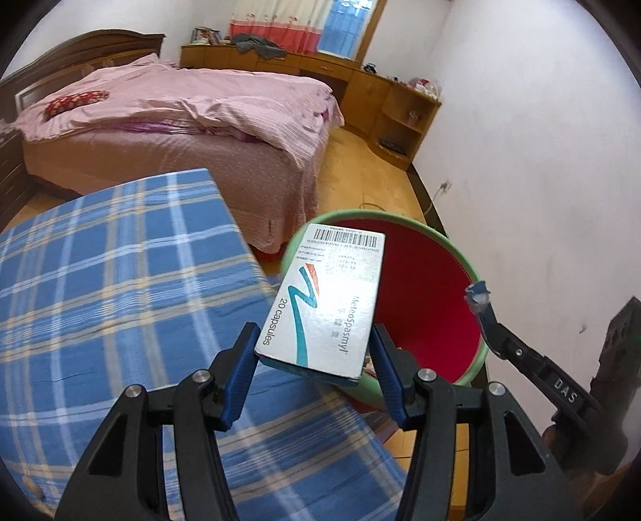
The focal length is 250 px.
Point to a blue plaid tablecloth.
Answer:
(120, 301)

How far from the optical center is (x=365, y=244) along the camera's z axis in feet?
0.451

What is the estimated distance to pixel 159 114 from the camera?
1.962ft

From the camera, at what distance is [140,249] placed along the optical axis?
0.205 meters

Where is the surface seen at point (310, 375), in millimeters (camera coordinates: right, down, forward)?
(-3, 50, 103)

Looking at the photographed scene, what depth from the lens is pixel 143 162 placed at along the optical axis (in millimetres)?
641

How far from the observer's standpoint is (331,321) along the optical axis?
0.111 m

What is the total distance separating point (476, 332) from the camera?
0.234 metres

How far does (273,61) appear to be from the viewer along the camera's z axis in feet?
6.953

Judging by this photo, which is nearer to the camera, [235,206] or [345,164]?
[235,206]

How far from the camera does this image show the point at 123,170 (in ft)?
2.151

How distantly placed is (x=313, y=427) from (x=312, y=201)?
0.696 meters

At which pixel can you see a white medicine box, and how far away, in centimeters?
(328, 304), 11.7 centimeters

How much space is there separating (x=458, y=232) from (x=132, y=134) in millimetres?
1621

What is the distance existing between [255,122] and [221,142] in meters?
0.126

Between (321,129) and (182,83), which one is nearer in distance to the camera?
(321,129)

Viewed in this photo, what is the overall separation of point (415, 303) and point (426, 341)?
0.061m

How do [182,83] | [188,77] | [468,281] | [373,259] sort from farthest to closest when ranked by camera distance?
1. [188,77]
2. [182,83]
3. [468,281]
4. [373,259]

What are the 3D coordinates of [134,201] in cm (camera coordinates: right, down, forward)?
(-23.6, -8.2, 24.5)

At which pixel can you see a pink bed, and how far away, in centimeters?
(192,120), 61.2 centimeters
